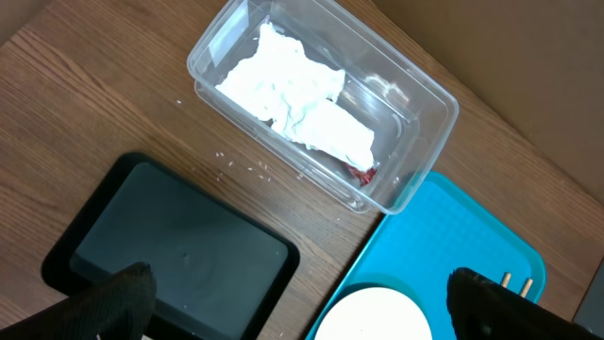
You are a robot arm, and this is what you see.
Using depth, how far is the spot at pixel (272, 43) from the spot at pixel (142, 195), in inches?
roughly 11.2 in
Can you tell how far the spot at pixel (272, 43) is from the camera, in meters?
The depth is 0.456 m.
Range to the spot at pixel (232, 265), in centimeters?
43.1 cm, roughly.
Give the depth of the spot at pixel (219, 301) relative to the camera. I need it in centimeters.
Its depth is about 42.3 cm.
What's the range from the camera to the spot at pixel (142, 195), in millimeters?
Roughly 416 mm from the viewpoint.
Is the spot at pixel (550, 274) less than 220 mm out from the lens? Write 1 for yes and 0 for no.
0
